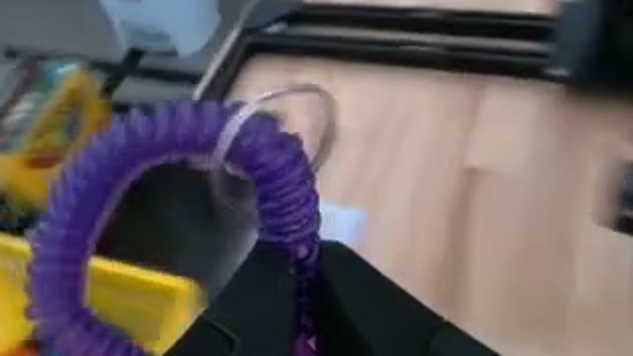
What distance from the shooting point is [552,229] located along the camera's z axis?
20.18 inches

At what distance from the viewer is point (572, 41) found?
61.0 centimetres

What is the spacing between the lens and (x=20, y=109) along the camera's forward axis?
1.065 feet

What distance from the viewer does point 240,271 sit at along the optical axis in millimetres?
92

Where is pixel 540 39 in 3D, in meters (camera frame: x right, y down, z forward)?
(0.209, -0.132, 0.633)

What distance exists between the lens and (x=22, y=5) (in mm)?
2434

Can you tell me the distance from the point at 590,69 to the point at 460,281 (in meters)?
0.238

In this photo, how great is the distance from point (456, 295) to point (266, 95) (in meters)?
0.285

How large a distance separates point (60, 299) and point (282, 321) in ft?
0.159

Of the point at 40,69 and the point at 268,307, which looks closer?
the point at 268,307

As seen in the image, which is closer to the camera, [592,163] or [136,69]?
[592,163]

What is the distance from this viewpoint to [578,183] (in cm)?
53.6

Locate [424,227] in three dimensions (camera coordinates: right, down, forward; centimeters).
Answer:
(8.4, 3.9, 53.0)

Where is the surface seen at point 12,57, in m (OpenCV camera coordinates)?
(-1.099, -0.437, 2.221)

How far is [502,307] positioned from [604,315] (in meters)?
0.065

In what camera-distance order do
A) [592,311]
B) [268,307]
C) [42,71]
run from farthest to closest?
[592,311] → [42,71] → [268,307]

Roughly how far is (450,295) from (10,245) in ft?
1.012

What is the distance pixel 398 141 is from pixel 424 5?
184mm

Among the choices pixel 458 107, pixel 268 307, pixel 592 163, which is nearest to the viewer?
pixel 268 307

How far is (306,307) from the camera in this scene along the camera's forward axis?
9.6 cm

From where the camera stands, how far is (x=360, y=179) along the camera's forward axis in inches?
22.53

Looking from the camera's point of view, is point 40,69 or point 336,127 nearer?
point 40,69

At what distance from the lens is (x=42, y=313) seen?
0.105m
